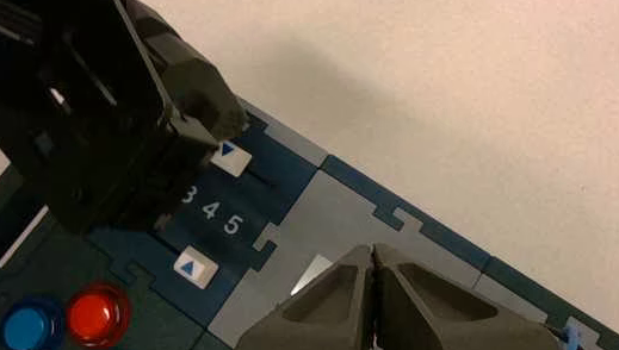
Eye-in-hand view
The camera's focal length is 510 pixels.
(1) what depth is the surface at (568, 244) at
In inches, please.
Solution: I'd say 12.8 in.
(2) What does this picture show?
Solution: A robot's gripper is above a board of interlocking panels with white sliders, printed numbers and round red and blue buttons, on a pale surface.
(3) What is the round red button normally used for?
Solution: Pressing to trigger something
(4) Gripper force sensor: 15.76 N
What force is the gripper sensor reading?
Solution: 15.76 N
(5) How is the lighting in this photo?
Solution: The pale surface is brightly lit, while the left side of the photo is quite dark.
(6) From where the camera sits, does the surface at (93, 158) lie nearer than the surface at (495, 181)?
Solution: Yes
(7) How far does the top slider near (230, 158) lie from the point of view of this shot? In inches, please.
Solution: Roughly 10.5 in.
